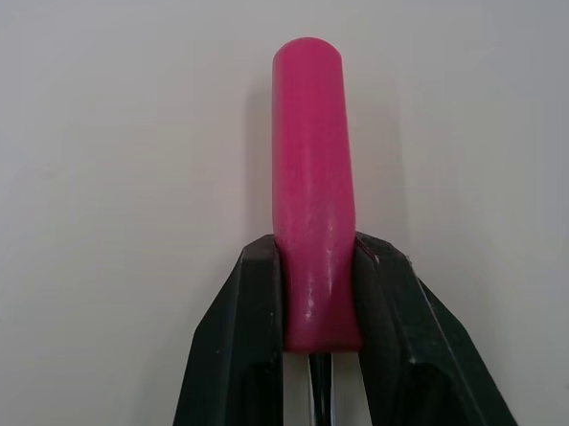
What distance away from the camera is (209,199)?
4.41 inches

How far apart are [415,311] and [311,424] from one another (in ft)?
0.126

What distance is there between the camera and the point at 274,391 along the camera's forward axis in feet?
0.198

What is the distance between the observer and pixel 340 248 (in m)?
0.084

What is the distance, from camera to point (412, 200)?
0.115 metres

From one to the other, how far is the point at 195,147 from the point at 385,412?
0.293 feet

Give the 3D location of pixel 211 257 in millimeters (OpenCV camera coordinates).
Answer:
(-20, 13, 104)

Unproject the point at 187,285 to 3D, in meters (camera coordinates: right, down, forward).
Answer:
(-0.026, 0.019, 0.100)

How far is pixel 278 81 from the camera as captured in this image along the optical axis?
104 millimetres

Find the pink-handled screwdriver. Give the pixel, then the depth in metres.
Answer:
[313,200], 0.087 metres

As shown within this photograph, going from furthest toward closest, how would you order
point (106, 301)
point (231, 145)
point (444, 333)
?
point (231, 145), point (106, 301), point (444, 333)

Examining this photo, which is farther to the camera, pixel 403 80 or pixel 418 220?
pixel 403 80

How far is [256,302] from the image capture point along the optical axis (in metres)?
0.067

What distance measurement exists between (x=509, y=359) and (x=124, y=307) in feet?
0.328

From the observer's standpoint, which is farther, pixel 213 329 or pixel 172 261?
pixel 172 261

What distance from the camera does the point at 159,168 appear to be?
11.5 cm

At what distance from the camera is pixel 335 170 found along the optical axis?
0.091 m

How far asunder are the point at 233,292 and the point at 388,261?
0.100ft
